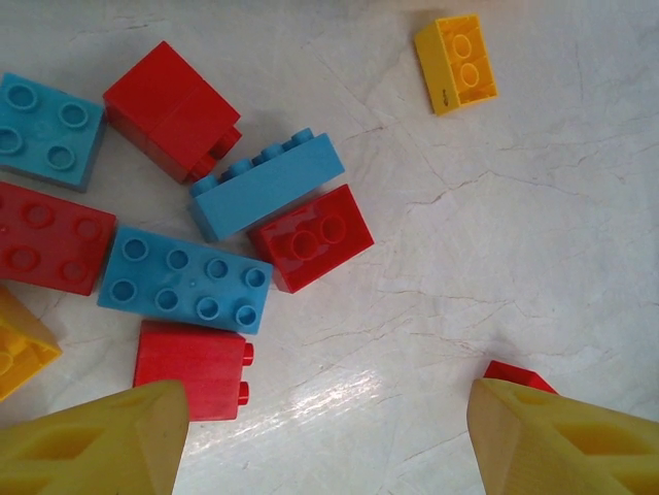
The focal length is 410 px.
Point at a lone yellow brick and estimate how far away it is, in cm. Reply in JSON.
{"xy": [455, 62], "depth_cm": 22.4}
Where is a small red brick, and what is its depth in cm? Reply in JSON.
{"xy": [308, 238], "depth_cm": 18.3}
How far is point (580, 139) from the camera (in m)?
0.297
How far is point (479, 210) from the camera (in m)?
0.254
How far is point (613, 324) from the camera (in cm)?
30.9
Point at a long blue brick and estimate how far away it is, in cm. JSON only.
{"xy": [267, 185], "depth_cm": 16.4}
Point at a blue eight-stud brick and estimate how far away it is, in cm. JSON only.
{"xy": [185, 279], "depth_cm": 16.1}
